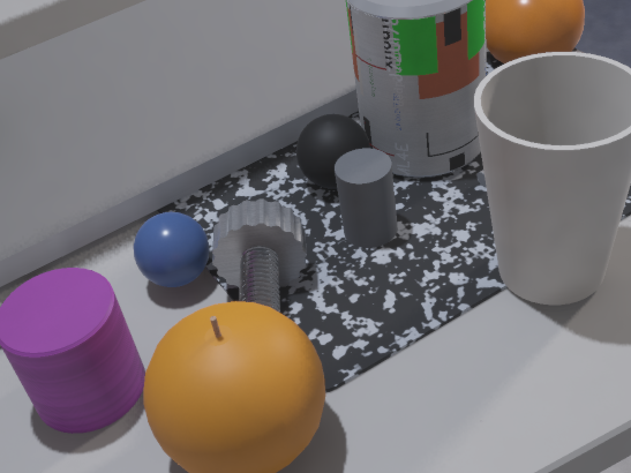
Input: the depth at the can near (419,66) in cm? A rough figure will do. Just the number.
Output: 48
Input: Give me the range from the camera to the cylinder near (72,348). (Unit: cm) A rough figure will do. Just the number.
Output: 39
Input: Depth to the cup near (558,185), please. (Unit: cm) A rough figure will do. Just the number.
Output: 38
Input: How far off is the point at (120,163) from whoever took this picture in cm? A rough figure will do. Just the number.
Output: 56
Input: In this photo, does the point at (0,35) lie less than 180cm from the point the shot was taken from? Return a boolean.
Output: true
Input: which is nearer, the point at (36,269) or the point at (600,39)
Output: point at (36,269)
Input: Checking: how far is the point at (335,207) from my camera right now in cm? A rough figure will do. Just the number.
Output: 52
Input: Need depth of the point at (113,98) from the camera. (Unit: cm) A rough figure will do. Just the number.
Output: 61
